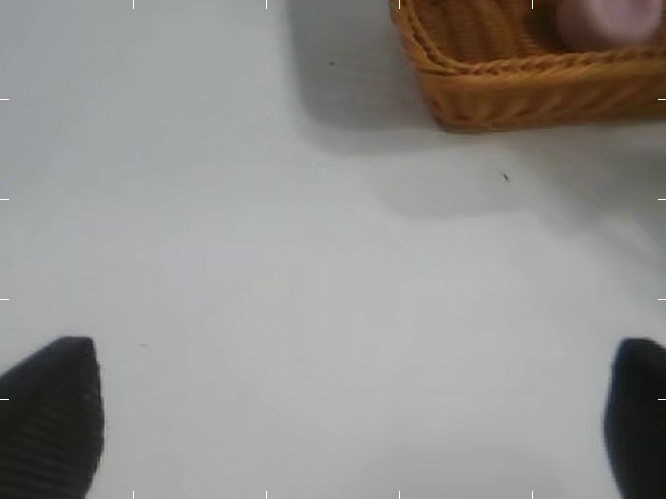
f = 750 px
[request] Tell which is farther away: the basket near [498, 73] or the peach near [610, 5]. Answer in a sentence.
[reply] Checking the basket near [498, 73] against the peach near [610, 5], the farther from the camera turns out to be the peach.
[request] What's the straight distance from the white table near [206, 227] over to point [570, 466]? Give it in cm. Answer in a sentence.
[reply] Between the white table near [206, 227] and point [570, 466], the distance is 21.3 cm.
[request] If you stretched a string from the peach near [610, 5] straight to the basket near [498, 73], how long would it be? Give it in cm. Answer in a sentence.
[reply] The peach near [610, 5] and the basket near [498, 73] are 11.9 cm apart.
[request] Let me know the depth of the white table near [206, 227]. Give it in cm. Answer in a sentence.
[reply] The camera depth at the white table near [206, 227] is 40.0 cm.
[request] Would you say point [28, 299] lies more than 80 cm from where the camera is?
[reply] Nope.
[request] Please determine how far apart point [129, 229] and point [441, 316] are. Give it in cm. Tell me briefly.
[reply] Straight-line distance, point [129, 229] to point [441, 316]: 16.9 cm.
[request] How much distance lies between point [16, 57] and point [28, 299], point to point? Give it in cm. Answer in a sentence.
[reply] Taking depth into account, point [16, 57] and point [28, 299] are 17.7 cm apart.
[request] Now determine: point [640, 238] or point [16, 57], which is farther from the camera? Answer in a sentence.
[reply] Of point [640, 238] and point [16, 57], the more remote from the camera is point [16, 57].
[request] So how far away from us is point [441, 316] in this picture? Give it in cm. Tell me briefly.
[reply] Point [441, 316] sits 36.8 cm from the camera.
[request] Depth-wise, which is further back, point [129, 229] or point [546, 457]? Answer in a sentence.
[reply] From the camera's viewpoint, the farther of point [129, 229] and point [546, 457] is point [129, 229].
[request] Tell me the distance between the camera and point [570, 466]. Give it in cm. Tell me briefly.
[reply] Point [570, 466] is at a depth of 32.8 cm.
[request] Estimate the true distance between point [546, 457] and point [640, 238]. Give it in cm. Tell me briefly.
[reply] The straight-line distance between point [546, 457] and point [640, 238] is 13.5 cm.
